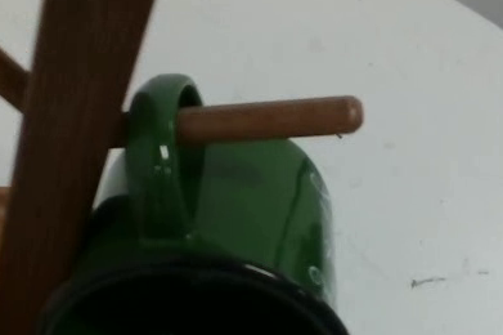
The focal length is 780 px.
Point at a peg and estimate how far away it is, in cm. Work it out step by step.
Pixel: (269, 119)
Endpoints: (179, 126), (363, 114)
Size in the image = sqrt((363 - 179)^2 + (126 - 114)^2) = 184 px
Actual size ≈ 4.4 cm
Depth = focal length * actual size / size in the image = 780 * 4.4 / 184 = 18.7 cm
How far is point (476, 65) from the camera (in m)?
0.529
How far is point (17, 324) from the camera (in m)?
0.257
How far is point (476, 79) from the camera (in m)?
0.519
